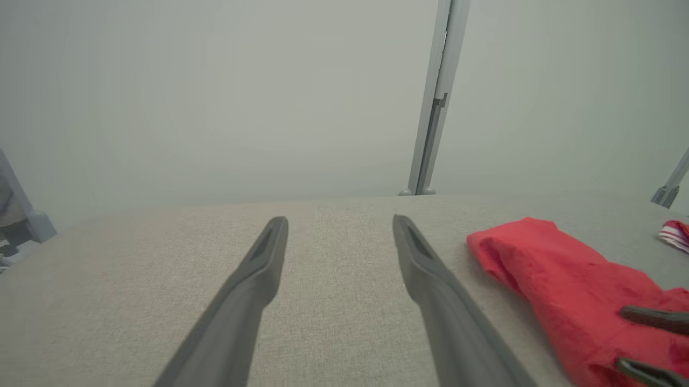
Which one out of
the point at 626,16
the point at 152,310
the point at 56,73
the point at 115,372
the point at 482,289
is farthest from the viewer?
the point at 626,16

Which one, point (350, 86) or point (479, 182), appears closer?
point (350, 86)

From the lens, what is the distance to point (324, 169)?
0.68 meters

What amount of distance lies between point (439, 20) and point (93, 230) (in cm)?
72.7

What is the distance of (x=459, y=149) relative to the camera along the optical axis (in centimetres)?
72.1

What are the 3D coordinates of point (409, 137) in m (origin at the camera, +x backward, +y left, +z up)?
(-0.674, -0.164, 0.173)

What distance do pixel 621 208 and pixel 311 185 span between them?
0.62 metres

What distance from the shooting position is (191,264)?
0.886 feet

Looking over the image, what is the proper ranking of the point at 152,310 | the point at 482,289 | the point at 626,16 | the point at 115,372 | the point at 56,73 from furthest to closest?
the point at 626,16
the point at 56,73
the point at 482,289
the point at 152,310
the point at 115,372

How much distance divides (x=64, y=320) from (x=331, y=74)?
56.8cm

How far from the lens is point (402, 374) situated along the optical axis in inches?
7.10

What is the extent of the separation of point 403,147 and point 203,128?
18.80 inches

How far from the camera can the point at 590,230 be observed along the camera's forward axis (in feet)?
1.15

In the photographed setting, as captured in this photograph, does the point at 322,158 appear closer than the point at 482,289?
No

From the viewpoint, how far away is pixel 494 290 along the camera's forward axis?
0.25 m

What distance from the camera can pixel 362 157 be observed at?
679mm

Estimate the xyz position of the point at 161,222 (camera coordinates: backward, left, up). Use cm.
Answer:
(-35.0, 24.9, -2.5)

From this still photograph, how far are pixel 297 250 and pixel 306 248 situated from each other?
0.01 m

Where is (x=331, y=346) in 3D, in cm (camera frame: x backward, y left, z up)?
(-19.6, 1.0, -10.7)

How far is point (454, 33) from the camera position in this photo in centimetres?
58.2

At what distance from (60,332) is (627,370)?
0.40 metres

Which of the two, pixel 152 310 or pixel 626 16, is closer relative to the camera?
pixel 152 310

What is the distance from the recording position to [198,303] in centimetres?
22.5
